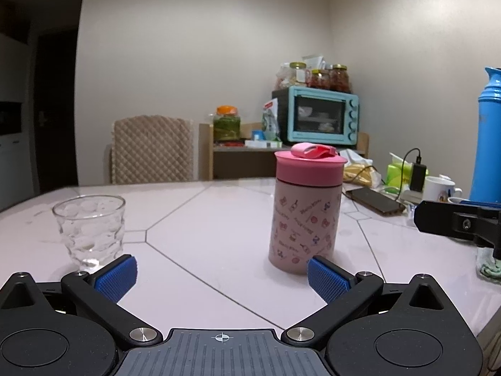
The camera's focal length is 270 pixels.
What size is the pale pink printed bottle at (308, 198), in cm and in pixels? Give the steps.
True size ≈ 15.7 cm
Opposite edges: (303, 273), (312, 143)
Apparent size = √((312 − 303)² + (273 − 143)²) = 130 px
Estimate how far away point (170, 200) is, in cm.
59.0
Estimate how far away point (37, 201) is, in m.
0.556
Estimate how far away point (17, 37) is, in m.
1.904
